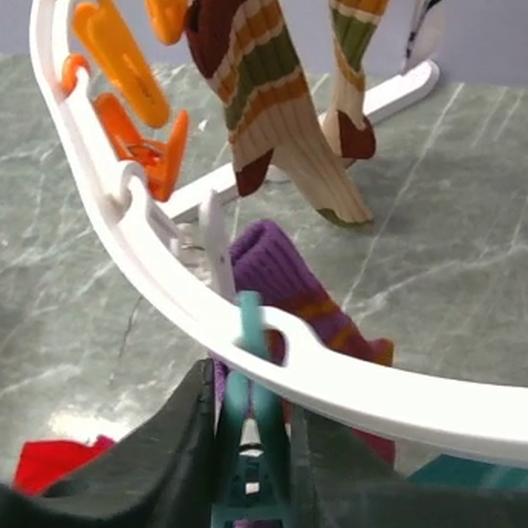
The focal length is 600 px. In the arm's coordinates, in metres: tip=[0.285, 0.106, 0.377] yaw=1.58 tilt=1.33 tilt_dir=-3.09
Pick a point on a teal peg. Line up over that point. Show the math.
Teal peg: at (253, 475)
Where the gripper would land: (256, 377)
Offset right in the image: about 0.003 m
Offset up in the image: about -0.027 m
Image right, in the arm's axes = (cos(yaw), sin(yaw)) = (cos(1.58), sin(1.58)) = (-0.009, 1.000)
Image up, in the arm's axes = (-sin(yaw), cos(yaw)) = (-1.000, -0.009)
Move = offset right * image right + offset up * image up = 0.003 * (-0.009, 1.000) + (-0.027) * (-1.000, -0.009) = (0.027, 0.003) m
Target = tip + move = (0.285, 0.106) + (0.027, 0.003) = (0.312, 0.109) m
Length of the move = sqrt(0.027^2 + 0.003^2) = 0.027 m
Already lined up (within 0.02 m)? 0.027 >= 0.02, so no
